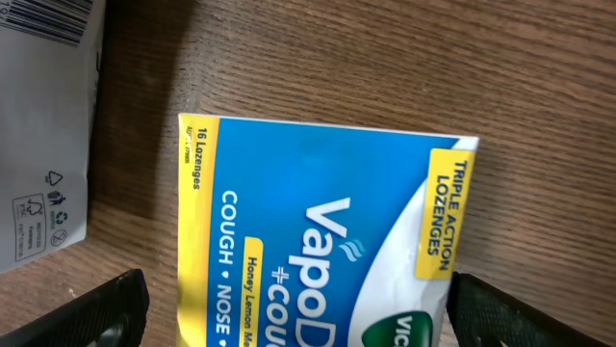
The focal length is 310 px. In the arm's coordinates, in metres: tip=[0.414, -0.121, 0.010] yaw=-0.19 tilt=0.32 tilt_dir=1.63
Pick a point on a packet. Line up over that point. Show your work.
Packet: pixel (321, 205)
Spot straight below the gripper: (304, 287)
Offset right in the picture ≈ 0.005 m
Offset up in the picture ≈ 0.027 m
Picture right, in the arm's axes = (cos(yaw), sin(yaw)) = (cos(-0.19), sin(-0.19)) = (0.982, -0.189)
Picture up, in the arm's axes = (-sin(yaw), cos(yaw)) = (0.189, 0.982)
Move = offset right × picture right + offset up × picture up = 0.005 × (0.982, -0.189) + 0.027 × (0.189, 0.982) = (0.010, 0.026) m
Target = tip + move = (0.414, -0.121) + (0.010, 0.026) = (0.424, -0.095) m
Distance to move = √(0.010² + 0.026²) = 0.028 m
Already lined up (within 0.02 m)? 0.028 ≥ 0.02, so no
